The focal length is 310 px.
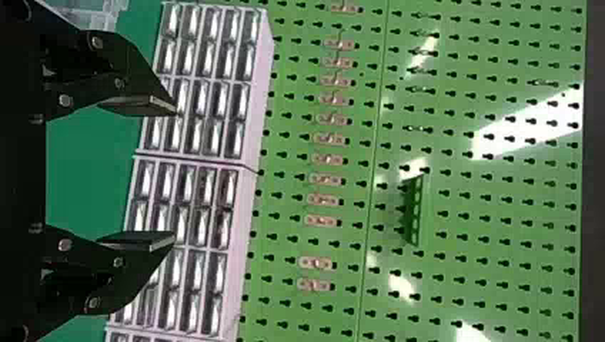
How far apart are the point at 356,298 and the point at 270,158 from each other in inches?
15.34

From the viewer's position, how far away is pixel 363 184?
767mm

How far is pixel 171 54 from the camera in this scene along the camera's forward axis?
634mm

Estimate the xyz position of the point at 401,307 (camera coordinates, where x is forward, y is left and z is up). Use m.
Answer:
(0.714, -0.228, -0.311)

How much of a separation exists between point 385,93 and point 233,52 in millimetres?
380

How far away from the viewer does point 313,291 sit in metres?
0.722

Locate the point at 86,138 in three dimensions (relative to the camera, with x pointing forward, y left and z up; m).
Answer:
(0.485, 0.345, 0.056)

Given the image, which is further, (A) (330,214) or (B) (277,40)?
(B) (277,40)

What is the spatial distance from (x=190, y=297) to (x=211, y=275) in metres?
0.057

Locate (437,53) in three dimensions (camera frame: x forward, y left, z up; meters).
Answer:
(0.781, -0.340, 0.308)

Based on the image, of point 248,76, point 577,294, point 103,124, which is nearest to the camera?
point 103,124

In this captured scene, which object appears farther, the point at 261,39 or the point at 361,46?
the point at 361,46

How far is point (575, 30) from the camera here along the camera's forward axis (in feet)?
2.581

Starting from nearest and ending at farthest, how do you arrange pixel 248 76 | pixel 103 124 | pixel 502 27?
pixel 103 124 < pixel 248 76 < pixel 502 27

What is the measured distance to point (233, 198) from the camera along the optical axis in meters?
0.592

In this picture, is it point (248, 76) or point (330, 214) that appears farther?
point (330, 214)

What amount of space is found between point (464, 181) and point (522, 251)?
211 millimetres

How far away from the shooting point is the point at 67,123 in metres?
0.445

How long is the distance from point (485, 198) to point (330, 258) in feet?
1.352

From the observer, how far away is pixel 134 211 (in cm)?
59.5

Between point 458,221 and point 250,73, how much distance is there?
22.98 inches

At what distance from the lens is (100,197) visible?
1.738ft

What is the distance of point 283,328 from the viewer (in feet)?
2.348
